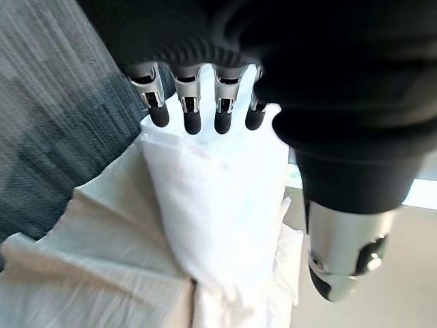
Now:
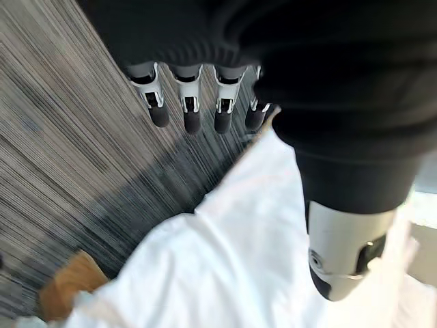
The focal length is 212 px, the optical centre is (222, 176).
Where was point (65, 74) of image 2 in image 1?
out of view
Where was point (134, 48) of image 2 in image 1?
on the gripper
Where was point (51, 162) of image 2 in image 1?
out of view
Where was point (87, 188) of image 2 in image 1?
out of view
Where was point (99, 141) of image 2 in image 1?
out of view
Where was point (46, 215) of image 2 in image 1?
out of view
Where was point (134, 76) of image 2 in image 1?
on the gripper
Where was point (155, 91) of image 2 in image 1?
on the gripper
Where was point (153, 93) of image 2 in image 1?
on the gripper
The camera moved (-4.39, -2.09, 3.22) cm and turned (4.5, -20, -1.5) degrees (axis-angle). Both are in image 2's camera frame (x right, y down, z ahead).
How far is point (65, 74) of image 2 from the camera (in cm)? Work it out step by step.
Same point in image 1: out of view, so can't triangulate
Depth ≈ 48.0 cm
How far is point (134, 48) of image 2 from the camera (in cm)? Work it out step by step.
Same point in image 1: it moves with the camera, so can't triangulate
Depth ≈ 7.2 cm
